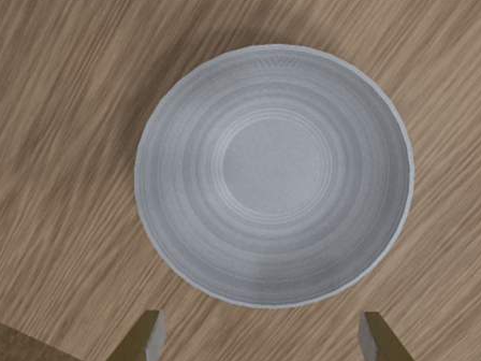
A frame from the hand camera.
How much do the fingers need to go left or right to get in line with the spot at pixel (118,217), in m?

Left 0.120 metres

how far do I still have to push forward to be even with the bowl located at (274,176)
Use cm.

16.0 centimetres

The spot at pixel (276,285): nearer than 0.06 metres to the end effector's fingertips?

No

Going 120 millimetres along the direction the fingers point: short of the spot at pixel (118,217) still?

Yes

